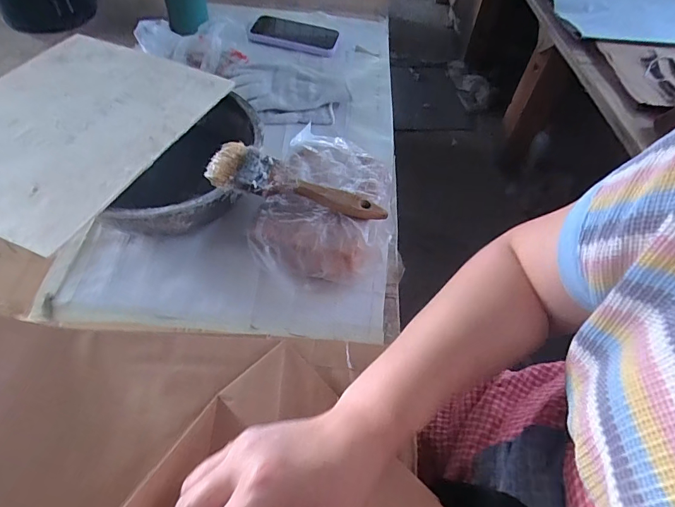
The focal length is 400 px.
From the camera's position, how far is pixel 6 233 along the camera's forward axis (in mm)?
338

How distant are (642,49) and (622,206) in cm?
107.2

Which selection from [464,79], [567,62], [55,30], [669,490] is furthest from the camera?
[464,79]

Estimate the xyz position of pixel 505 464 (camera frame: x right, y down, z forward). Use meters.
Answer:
(0.137, 0.172, 0.328)

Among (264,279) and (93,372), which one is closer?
(93,372)

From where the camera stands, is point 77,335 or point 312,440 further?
point 77,335

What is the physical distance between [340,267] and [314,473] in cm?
20.2

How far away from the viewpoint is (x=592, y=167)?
56.93 inches

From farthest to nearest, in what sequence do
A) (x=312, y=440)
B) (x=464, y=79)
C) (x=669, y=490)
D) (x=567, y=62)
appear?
(x=464, y=79)
(x=567, y=62)
(x=312, y=440)
(x=669, y=490)

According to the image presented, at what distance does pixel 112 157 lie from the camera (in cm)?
39.5

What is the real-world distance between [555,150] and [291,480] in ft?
4.999

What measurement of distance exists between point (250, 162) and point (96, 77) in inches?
9.80

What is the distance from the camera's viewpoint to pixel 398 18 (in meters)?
2.515

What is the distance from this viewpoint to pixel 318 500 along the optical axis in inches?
8.58

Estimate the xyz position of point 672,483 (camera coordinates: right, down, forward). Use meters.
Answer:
(0.148, 0.101, 0.177)

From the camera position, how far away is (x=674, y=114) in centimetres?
82.0

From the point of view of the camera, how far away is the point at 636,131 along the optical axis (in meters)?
0.841

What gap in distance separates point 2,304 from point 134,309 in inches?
4.92

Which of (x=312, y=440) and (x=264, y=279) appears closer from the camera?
(x=312, y=440)

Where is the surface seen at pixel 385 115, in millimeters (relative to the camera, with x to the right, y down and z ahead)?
(74, -214, 623)

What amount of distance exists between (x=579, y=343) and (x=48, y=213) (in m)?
0.432

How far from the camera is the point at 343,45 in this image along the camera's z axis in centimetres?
73.6

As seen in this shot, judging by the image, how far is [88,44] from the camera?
0.527 metres
